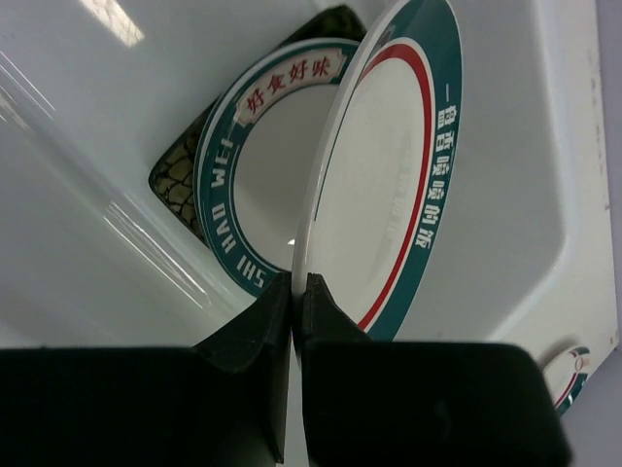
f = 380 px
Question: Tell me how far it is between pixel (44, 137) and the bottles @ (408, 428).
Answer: I can't find the bottles in this picture.

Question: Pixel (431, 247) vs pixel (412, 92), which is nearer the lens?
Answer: Closer: pixel (412, 92)

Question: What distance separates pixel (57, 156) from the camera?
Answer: That's 0.237m.

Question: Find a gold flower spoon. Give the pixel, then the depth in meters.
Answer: This image doesn't seem to have a gold flower spoon in it.

